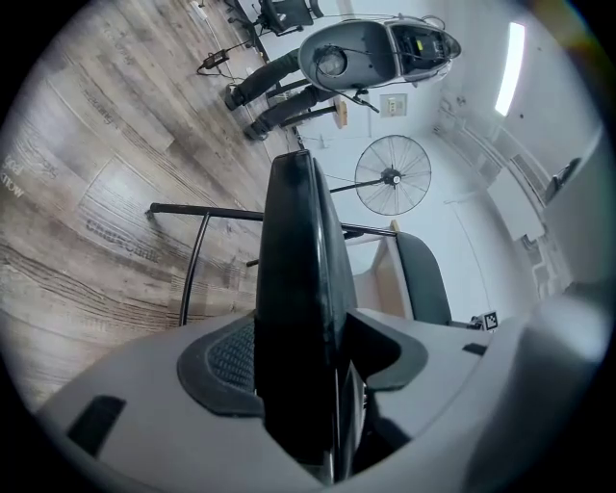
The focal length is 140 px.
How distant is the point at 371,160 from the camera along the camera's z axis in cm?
115.9

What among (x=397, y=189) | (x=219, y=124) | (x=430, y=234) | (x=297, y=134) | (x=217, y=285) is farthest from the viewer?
(x=297, y=134)

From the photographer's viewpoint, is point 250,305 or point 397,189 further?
point 397,189

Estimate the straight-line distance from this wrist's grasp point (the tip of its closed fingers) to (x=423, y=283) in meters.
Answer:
0.50

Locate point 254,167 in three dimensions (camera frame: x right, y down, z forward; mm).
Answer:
(-336, -498, 858)

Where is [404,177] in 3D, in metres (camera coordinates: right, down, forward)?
(0.962, -0.642, 1.194)

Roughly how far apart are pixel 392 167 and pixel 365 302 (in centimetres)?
140.9

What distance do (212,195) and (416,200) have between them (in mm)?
1728

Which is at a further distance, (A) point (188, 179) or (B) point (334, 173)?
(B) point (334, 173)

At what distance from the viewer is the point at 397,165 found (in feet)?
3.75

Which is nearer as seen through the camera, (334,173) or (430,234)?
(430,234)

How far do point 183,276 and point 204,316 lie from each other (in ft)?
0.47

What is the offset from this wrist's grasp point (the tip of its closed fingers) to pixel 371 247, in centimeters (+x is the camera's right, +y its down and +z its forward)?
(81.8, 0.6, 165.3)

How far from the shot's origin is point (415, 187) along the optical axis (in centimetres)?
121.3

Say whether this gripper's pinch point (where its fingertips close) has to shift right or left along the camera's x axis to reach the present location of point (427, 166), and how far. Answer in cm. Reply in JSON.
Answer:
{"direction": "right", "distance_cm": 115.8}

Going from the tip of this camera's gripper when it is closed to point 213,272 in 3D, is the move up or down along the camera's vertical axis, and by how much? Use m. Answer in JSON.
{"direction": "down", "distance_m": 0.052}

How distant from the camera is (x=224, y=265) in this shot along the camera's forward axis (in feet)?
1.71

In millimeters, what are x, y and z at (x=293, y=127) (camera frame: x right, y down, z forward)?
(-251, -2225, 2360)

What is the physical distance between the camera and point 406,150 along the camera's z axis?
103.7 cm

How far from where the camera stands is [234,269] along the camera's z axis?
56.7 cm

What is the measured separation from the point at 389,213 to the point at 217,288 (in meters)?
1.60

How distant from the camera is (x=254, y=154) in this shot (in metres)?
0.87

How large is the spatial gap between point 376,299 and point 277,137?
2.10 m

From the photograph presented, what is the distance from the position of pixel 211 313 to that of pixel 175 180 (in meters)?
0.45

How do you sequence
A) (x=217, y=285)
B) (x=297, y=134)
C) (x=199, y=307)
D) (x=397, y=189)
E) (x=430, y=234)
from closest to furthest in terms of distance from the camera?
(x=199, y=307)
(x=217, y=285)
(x=397, y=189)
(x=430, y=234)
(x=297, y=134)

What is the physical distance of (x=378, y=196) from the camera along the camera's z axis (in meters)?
1.36

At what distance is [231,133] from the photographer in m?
0.64
